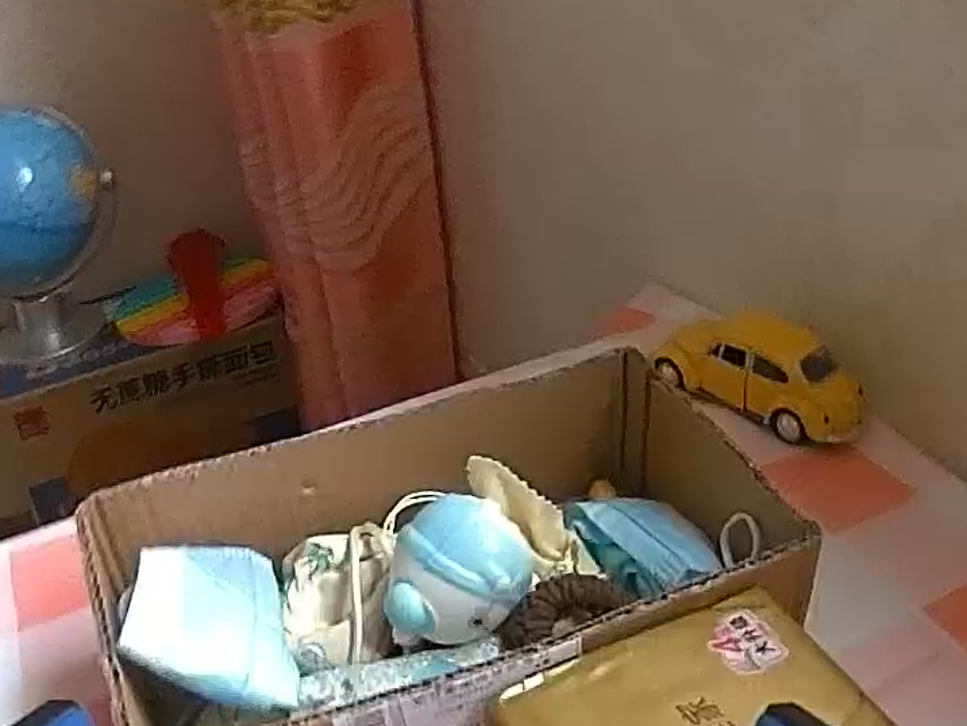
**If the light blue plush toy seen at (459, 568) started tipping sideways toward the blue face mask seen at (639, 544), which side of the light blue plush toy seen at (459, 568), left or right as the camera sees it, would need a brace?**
Right

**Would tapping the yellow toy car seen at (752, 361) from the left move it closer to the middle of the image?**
No

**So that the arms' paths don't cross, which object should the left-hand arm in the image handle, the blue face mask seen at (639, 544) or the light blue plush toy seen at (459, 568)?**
The light blue plush toy

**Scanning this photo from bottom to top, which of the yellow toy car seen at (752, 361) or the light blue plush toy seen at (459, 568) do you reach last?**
The yellow toy car

